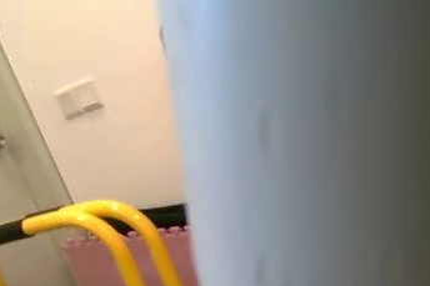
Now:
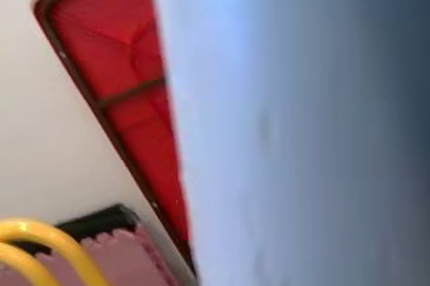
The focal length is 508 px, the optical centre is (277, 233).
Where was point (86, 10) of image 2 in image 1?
hidden
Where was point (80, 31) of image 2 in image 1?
hidden
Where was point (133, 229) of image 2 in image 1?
hidden
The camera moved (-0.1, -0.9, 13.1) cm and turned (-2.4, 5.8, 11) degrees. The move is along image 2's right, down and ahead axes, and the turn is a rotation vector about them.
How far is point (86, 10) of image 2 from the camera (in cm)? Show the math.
Match in image 1: hidden, so can't triangulate
Estimated depth ~ 96.3 cm
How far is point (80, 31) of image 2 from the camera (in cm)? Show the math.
Match in image 1: hidden, so can't triangulate
Estimated depth ~ 98.5 cm
